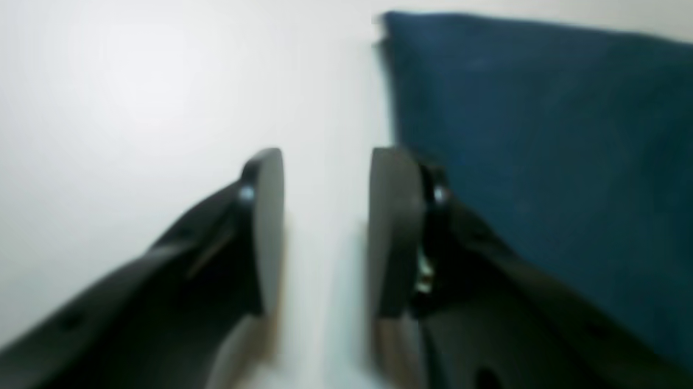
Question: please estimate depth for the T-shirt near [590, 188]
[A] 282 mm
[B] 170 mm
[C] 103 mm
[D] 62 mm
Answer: B

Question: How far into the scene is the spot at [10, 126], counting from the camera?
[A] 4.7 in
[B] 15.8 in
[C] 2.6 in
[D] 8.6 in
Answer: A

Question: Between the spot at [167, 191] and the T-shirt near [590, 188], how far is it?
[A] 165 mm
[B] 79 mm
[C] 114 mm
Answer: A

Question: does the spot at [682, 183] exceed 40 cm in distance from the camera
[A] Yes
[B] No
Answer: B

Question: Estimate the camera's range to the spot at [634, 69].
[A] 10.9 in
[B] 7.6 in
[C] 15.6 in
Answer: B

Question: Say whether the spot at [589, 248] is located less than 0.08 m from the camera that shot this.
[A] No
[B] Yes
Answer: A

